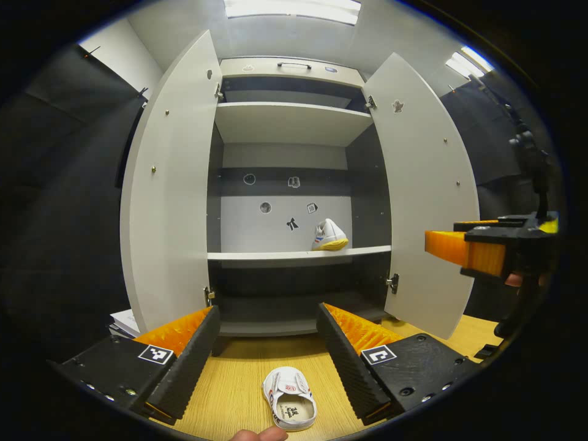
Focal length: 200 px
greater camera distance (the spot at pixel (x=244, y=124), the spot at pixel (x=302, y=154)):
spot at pixel (x=302, y=154)
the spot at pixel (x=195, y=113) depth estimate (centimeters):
27.1
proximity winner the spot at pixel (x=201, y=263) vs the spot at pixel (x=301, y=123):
spot at pixel (x=201, y=263)
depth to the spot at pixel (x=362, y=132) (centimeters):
54.3
